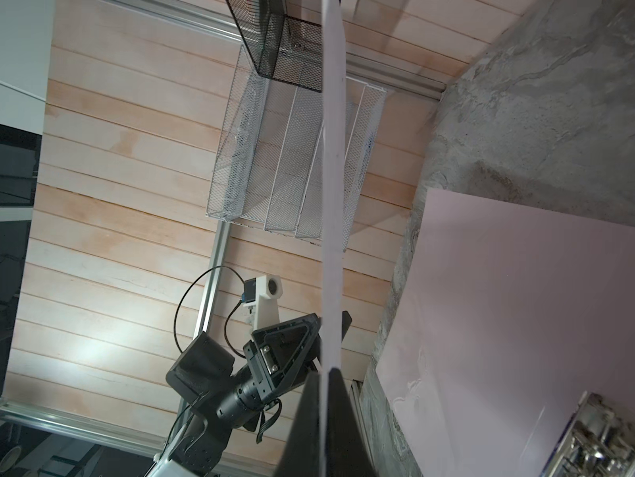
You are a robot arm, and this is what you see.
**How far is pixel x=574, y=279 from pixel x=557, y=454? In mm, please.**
122

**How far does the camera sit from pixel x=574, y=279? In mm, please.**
216

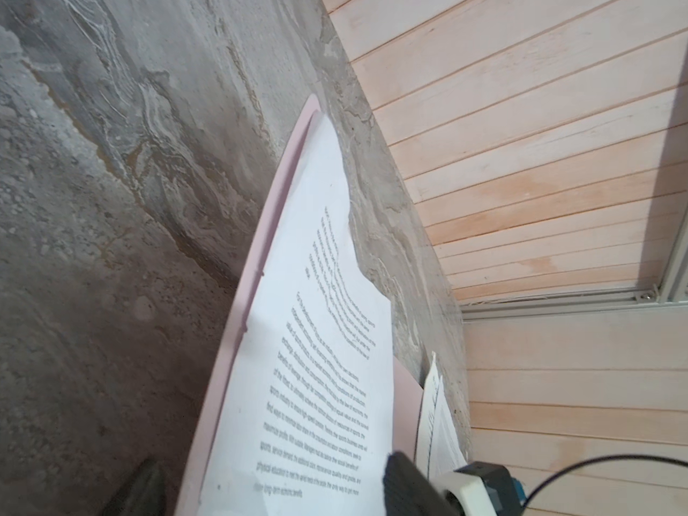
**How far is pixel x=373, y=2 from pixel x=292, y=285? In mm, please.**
405

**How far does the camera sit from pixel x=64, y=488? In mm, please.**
103

